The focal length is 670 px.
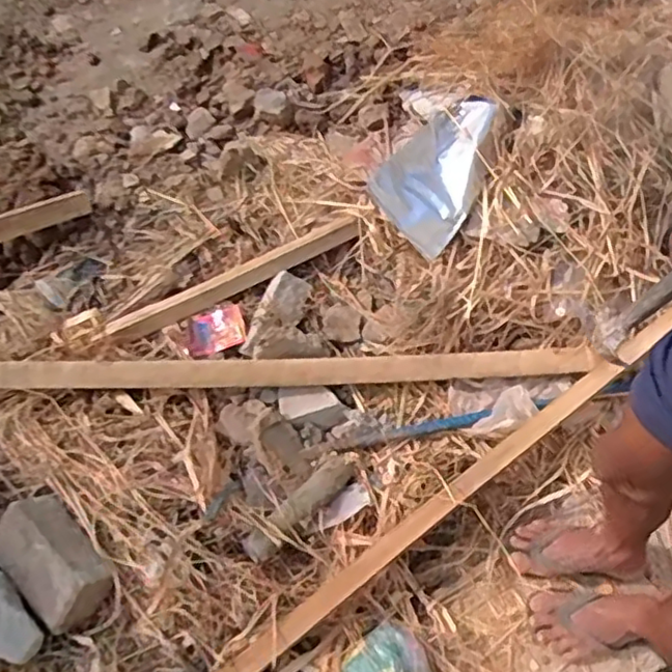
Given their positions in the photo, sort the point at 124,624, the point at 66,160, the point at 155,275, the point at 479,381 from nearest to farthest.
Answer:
the point at 124,624
the point at 479,381
the point at 155,275
the point at 66,160

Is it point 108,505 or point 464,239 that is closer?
point 108,505

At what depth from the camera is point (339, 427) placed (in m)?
1.37

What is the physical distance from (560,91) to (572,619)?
3.840 ft

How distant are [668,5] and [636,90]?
1.522 ft

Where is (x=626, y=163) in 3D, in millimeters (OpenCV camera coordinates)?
(680, -403, 1458)

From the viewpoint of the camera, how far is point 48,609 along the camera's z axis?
1178 mm

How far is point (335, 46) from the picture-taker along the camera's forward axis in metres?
2.03

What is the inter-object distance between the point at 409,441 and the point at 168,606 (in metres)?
0.51

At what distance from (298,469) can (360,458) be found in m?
0.12

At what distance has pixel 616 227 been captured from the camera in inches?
53.31

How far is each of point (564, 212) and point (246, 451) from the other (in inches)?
33.08

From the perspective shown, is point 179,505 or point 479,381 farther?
point 479,381

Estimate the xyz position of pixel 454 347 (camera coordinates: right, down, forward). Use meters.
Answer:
(0.254, 0.022, 1.384)

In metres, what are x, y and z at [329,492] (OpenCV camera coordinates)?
(-0.006, 0.286, 1.274)

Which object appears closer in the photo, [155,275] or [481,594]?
[481,594]

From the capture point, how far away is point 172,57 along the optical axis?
6.626ft

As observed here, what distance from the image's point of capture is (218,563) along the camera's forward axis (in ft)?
3.93

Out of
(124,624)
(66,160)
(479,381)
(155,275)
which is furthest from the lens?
(66,160)

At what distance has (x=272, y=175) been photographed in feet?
5.76

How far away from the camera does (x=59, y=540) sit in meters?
1.20

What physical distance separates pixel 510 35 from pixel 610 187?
1.960ft

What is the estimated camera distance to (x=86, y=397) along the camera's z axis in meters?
1.43
